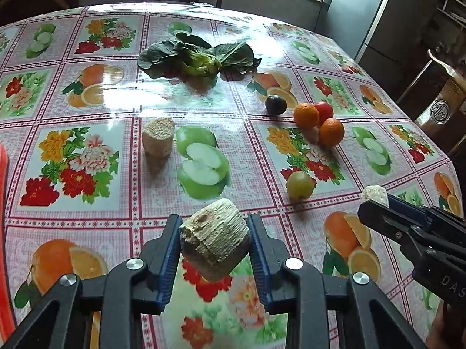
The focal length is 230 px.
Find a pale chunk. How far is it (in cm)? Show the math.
Pixel: (215, 235)
Edges: (189, 262), (242, 217)
Span in pixels = √((242 − 189)² + (262 − 217)²) = 70 px
Actual span ≈ 3.3 cm
Distance = focal length × actual span / span in pixels = 230 × 3.3 / 70 = 10.8 cm
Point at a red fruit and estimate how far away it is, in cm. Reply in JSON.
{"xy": [324, 110], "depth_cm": 28.1}
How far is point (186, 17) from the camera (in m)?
0.366
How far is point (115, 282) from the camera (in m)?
0.066
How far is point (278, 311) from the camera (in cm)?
6.6
